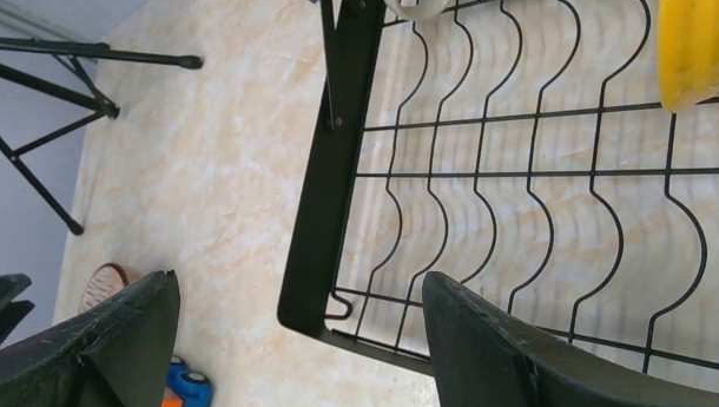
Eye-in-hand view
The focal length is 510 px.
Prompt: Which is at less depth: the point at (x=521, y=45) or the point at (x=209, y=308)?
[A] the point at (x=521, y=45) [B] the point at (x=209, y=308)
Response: [A]

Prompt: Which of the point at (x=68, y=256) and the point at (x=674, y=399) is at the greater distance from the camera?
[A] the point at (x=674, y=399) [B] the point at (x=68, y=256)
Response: [B]

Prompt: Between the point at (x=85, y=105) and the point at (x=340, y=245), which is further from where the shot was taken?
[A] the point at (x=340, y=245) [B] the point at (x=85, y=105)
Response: [B]

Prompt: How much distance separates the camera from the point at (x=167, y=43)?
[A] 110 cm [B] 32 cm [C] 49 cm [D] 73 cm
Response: [D]

